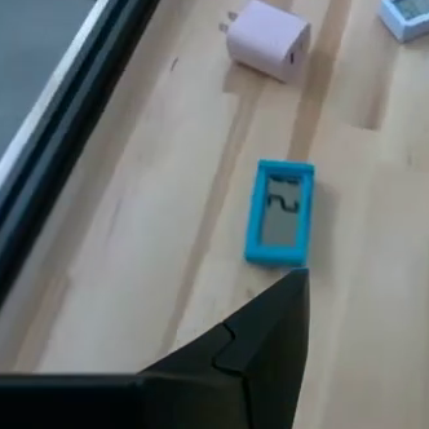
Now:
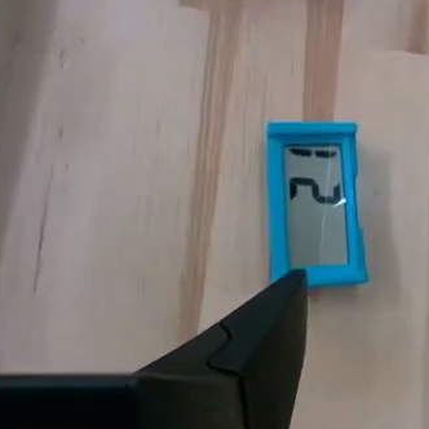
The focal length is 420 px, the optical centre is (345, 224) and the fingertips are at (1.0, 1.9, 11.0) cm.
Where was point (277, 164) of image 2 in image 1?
[261, 184]
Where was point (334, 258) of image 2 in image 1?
[288, 245]
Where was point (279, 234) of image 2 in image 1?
[255, 225]
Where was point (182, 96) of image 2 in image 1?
[214, 143]
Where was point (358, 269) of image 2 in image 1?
[302, 250]
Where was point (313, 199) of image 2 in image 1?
[281, 208]
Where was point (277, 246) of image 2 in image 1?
[252, 231]
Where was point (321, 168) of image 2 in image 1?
[288, 190]
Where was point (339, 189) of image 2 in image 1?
[298, 203]
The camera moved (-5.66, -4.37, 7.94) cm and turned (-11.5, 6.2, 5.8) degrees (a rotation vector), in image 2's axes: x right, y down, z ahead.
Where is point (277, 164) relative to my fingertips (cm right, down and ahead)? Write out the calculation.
Match in image 1: (261, 184)
Lens distortion: small
Corrected for the turn = (261, 184) rotated by (11.5, -6.2, -5.8) degrees = (200, 106)
Parallax in x = 200 - 277 = -77 px
Pixels from centre = 200 - 345 = -145 px
Depth = (focal length · move right - pixels from centre · move ahead) / parallax = (420 · (-5.66) - (-145) · 7.94) / (-77) = (-2377.2 - (-1151.3)) / (-77) = -1225.9 / (-77) = 15.9 cm
Right of the camera = (x - centre x) · depth / focal length = (277 - 345) · 15.9 / 420 = -2.6 cm
Down from the camera = (y - centre y) · depth / focal length = (164 - 224) · 15.9 / 420 = -2.3 cm
From the fingertips = (right, down, depth) - fingertips = (-2.6, -2.3, 15.9) - (1.0, 1.9, 11.0) = (-3.6, -4.2, 4.9) cm
If I closed now, would that point be between the fingertips? no
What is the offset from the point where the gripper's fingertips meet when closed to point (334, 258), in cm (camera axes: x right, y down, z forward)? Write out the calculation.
Match in image 1: (288, 245)
Lens distortion: small
Corrected for the turn = (288, 245) rotated by (11.5, -6.2, -5.8) degrees = (238, 168)
Parallax in x = 238 - 334 = -96 px
Pixels from centre = 238 - 345 = -107 px
Depth = (focal length · move right - pixels from centre · move ahead) / parallax = (420 · (-5.66) - (-107) · 7.94) / (-96) = (-2377.2 - (-849.58)) / (-96) = -1527.62 / (-96) = 15.9 cm
Right of the camera = (x - centre x) · depth / focal length = (334 - 345) · 15.9 / 420 = -0.4 cm
Down from the camera = (y - centre y) · depth / focal length = (258 - 224) · 15.9 / 420 = 1.3 cm
From the fingertips = (right, down, depth) - fingertips = (-0.4, 1.3, 15.9) - (1.0, 1.9, 11.0) = (-1.4, -0.6, 4.9) cm
If I closed now, would that point be between the fingertips? no
